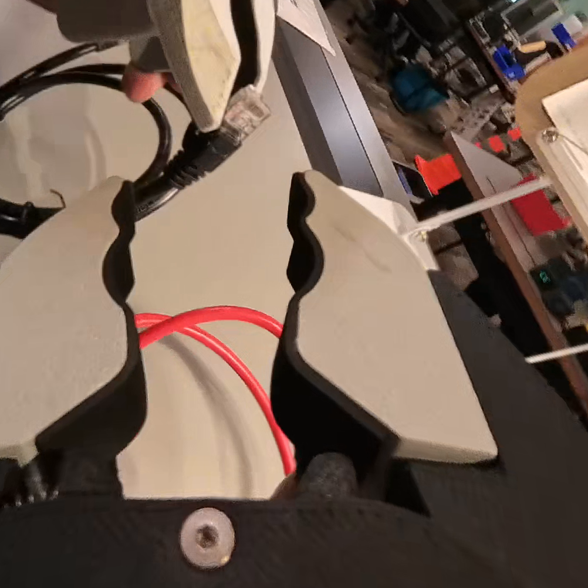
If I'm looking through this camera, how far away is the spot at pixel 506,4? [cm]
364.1 cm
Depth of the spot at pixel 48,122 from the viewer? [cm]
23.1 cm
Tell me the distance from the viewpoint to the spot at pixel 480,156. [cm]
181.9 cm
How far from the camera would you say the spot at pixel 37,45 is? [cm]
24.0 cm
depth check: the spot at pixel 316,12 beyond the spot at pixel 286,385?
yes
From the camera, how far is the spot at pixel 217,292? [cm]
28.8 cm
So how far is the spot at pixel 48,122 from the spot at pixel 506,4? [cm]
442.3 cm
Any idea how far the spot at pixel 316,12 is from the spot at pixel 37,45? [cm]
49.3 cm
